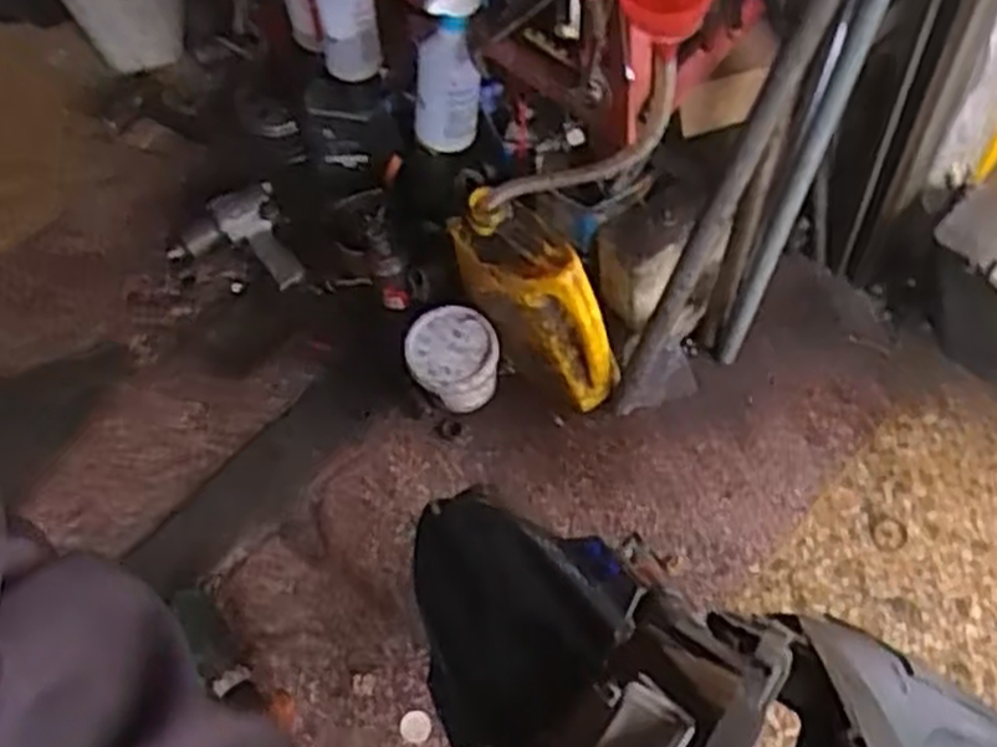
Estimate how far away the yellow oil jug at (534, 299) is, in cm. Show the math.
Opposite edges: (472, 192), (605, 402)
Actual size ≈ 31.4 cm
Size in the image = √((605 − 472)² + (402 − 192)²) = 249 px
Focal length ≈ 990 px
Distance = focal length × actual size / size in the image = 990 × 31.4 / 249 = 124.8 cm
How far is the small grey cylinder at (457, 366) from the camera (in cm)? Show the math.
Opposite edges: (454, 304), (454, 414)
Actual size ≈ 14.8 cm
Size in the image = 414 − 304 = 110 px
Distance = focal length × actual size / size in the image = 990 × 14.8 / 110 = 133.2 cm
